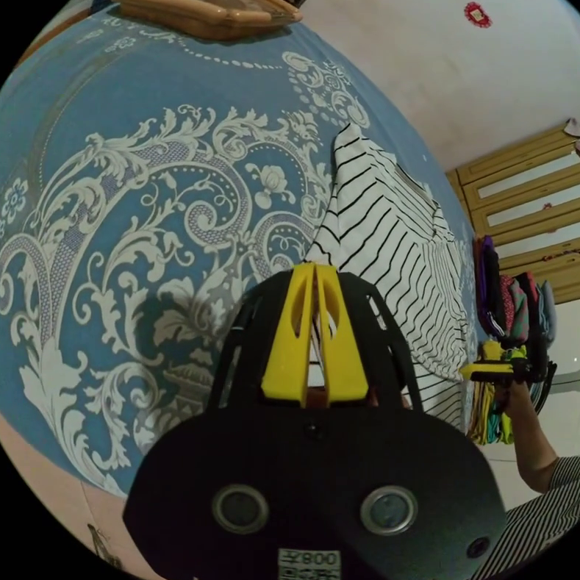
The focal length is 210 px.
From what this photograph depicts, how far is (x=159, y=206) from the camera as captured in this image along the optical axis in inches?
7.00

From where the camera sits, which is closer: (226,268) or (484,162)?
(226,268)

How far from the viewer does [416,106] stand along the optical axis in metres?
1.521

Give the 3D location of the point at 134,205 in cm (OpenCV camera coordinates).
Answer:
(-15.7, -7.9, 16.3)

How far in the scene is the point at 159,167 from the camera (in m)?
0.178

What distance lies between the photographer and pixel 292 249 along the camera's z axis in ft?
0.839

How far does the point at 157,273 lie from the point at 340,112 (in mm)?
505

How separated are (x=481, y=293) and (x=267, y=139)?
111.7 centimetres

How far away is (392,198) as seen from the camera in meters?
0.400

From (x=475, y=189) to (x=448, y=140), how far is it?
754 mm

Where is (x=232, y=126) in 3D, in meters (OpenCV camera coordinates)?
(-0.087, -0.224, 0.229)

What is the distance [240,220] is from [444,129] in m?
3.103

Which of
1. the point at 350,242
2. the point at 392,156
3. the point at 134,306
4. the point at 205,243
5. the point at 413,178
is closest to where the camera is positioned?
the point at 134,306

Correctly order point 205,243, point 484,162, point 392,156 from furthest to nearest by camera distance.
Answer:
point 484,162, point 392,156, point 205,243

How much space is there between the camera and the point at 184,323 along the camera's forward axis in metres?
0.181

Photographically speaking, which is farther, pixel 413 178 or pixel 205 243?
pixel 413 178

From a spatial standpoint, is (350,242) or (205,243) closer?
(205,243)

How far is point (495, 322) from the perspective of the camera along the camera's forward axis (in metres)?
0.715

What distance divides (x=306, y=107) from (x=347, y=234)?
28.4 cm

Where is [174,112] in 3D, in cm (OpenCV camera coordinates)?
(-15.9, -22.3, 18.5)

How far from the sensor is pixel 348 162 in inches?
12.39

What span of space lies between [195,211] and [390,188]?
409 millimetres

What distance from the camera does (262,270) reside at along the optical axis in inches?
9.11
